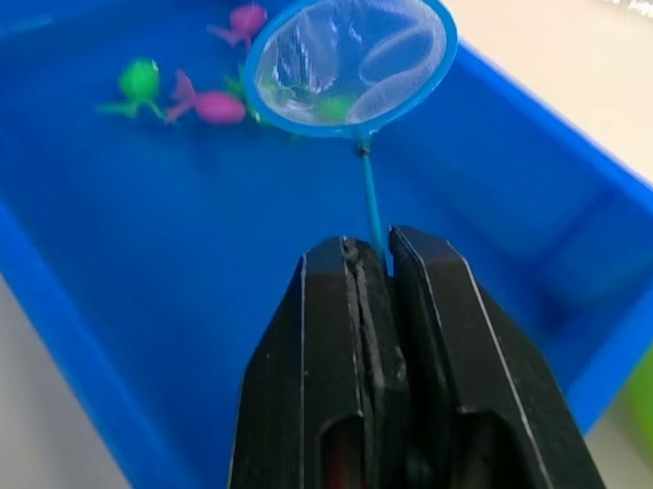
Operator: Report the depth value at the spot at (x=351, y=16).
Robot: ~182 mm
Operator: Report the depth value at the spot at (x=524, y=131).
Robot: ~222 mm
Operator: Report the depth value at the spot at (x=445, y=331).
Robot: ~63 mm
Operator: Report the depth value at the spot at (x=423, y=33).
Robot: ~173 mm
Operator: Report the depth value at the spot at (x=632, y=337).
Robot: ~171 mm
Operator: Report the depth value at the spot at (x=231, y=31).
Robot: ~295 mm
